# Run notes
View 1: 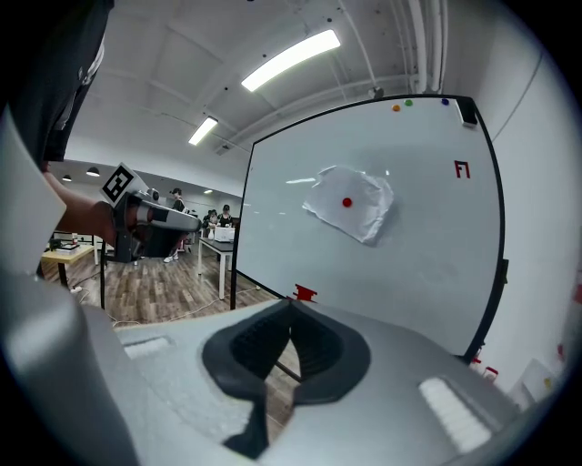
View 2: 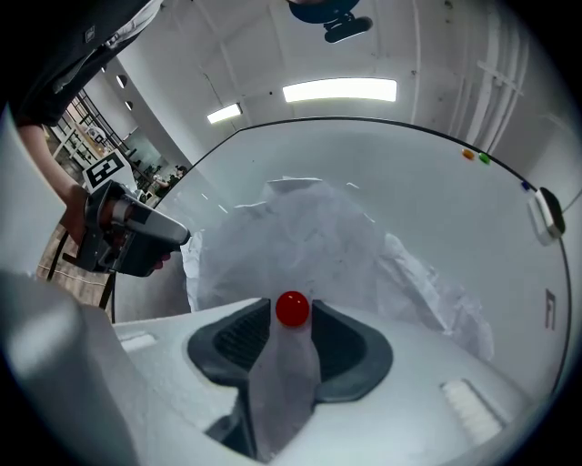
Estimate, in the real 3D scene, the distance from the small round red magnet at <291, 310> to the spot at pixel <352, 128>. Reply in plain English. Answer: About 387 mm, straight-line.
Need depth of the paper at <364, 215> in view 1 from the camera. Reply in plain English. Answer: I'd say 409 mm.
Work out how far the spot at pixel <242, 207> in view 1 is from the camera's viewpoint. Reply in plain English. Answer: The depth is 874 mm.
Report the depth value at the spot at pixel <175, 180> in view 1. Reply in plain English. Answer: Roughly 3520 mm from the viewpoint.
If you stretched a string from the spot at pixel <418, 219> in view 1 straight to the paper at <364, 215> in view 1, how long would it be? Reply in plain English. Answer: Somewhere around 166 mm.
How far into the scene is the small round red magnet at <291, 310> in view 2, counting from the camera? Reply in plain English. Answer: Depth: 107 mm.
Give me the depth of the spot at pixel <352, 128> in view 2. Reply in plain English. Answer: Maybe 271 mm.
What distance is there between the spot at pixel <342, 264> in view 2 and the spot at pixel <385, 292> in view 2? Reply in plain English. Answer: About 44 mm.
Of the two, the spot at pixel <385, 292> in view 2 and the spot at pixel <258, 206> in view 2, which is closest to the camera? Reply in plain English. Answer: It's the spot at pixel <385, 292> in view 2.
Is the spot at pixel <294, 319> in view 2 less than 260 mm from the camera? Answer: yes
